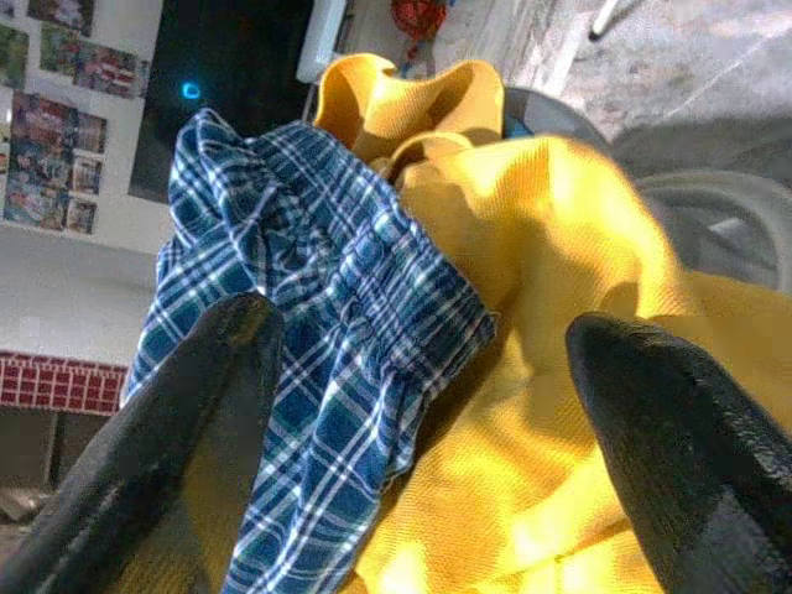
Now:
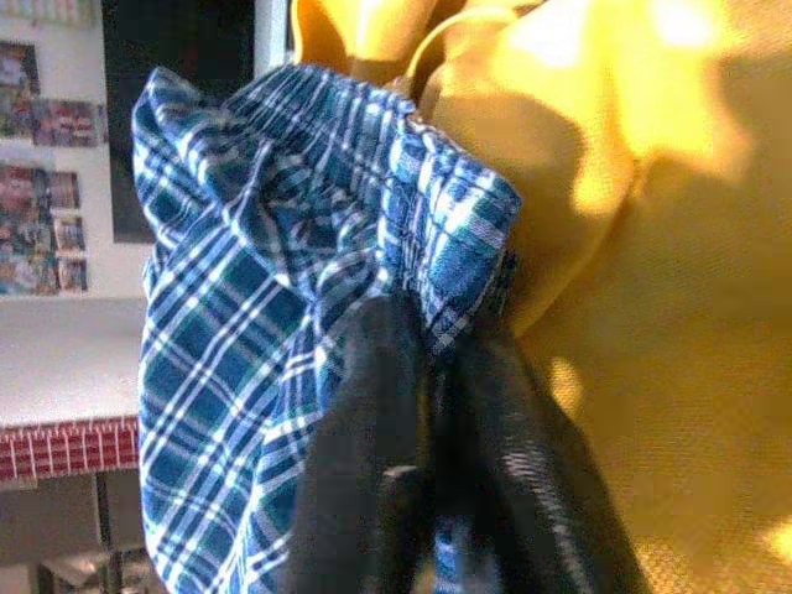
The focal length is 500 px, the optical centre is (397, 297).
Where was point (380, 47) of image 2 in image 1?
[379, 128]
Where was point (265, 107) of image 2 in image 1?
[282, 154]
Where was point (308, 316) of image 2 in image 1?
hidden
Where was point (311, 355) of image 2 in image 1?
hidden
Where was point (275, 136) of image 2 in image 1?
[283, 179]
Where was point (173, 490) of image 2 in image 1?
hidden
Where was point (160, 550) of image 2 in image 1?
hidden
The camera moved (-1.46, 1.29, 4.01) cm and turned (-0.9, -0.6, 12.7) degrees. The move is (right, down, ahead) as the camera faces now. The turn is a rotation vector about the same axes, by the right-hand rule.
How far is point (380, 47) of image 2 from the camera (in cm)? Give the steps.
Match in image 1: (379, 128)
Lens distortion: small
With the camera's turn undone = (379, 128) rotated by (0.9, 0.6, -12.7) degrees = (346, 127)
Shift in y = 127 - 47 = 80 px
Pixels from centre = 127 - 297 = -170 px
Depth = (focal length * move down - pixels from centre * move ahead) / shift = (500 * 1.29 - (-170) * 4.01) / 80 = (645 - (-681.7)) / 80 = 1326.7 / 80 = 16.6 cm
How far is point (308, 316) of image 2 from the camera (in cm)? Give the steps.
Match in image 1: hidden, so can't triangulate
Depth by eye ~ 11.8 cm
